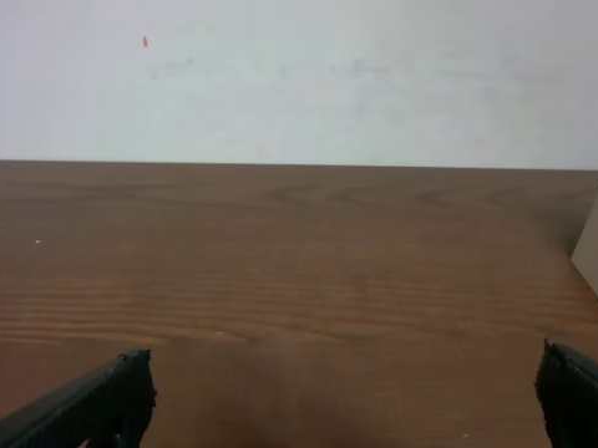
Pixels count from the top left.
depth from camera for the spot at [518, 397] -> 27.1 cm
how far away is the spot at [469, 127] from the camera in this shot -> 57.5 cm
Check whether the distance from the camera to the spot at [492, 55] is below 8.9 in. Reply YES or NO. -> NO
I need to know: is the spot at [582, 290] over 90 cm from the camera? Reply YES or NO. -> NO
